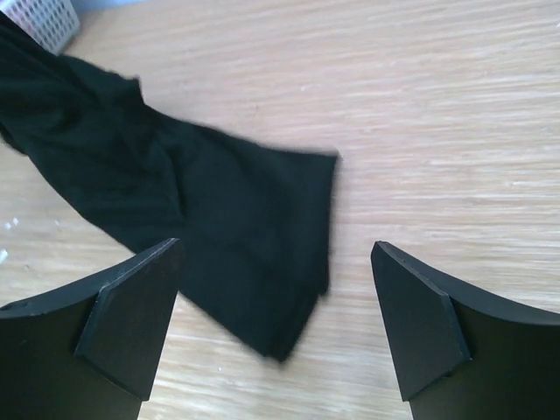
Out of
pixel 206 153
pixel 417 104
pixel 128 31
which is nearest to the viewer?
pixel 417 104

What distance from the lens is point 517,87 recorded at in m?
0.305

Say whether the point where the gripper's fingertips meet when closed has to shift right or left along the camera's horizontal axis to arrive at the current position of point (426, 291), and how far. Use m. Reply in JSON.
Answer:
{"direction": "right", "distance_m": 0.044}

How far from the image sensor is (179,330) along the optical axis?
28.0 centimetres

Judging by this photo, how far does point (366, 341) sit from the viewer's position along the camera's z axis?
0.238 m

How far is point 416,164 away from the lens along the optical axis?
0.295 metres

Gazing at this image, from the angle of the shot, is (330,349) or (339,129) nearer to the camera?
(330,349)

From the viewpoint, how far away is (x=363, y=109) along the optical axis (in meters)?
0.340

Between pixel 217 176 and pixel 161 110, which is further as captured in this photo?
pixel 161 110

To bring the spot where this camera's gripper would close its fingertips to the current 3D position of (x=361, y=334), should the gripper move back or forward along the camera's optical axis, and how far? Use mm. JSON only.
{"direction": "forward", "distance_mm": 92}

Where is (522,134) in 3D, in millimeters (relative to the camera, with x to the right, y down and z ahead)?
(201, -63, 282)

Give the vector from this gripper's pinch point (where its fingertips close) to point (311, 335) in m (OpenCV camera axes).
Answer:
(0.025, 0.074, 0.101)

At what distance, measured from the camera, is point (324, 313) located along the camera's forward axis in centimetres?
25.5

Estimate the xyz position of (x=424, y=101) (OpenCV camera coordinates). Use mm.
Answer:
(137, -104, 325)

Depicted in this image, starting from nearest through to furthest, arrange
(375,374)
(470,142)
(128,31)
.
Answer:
1. (375,374)
2. (470,142)
3. (128,31)

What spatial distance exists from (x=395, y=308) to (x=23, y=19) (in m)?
0.634

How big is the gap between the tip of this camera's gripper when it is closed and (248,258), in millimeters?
147

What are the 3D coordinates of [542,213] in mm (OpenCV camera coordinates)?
(191, 3, 248)

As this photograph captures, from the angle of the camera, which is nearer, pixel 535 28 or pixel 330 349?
pixel 330 349

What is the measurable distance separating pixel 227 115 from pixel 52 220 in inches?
9.06

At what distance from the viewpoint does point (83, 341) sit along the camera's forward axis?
3.04 inches

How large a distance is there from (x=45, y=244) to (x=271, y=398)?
29.7cm

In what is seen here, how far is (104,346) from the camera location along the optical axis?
0.284ft

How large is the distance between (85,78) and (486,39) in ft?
1.288

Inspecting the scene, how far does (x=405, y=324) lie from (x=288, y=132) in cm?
27.0

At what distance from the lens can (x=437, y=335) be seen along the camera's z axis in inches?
3.49

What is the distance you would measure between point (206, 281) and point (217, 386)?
83 millimetres
